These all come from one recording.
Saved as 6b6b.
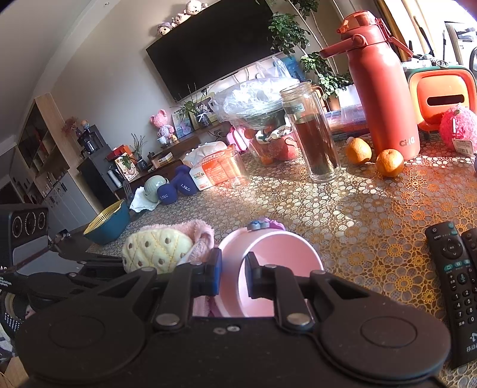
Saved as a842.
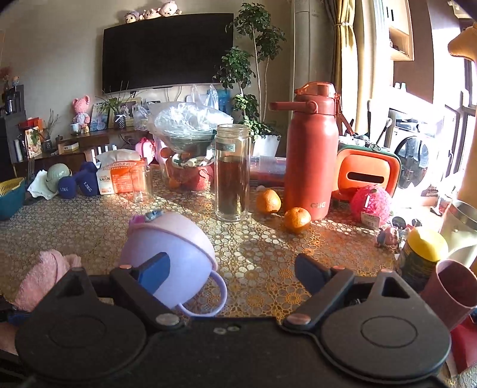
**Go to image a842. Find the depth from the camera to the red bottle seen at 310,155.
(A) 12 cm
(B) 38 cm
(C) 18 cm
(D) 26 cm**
(B) 38 cm

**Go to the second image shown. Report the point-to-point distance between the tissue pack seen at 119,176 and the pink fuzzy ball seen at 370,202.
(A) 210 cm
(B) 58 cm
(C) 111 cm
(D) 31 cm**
(B) 58 cm

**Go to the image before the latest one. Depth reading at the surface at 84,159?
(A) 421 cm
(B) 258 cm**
(B) 258 cm

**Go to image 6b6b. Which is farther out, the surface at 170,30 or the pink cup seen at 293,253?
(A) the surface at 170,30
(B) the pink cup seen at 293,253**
(A) the surface at 170,30

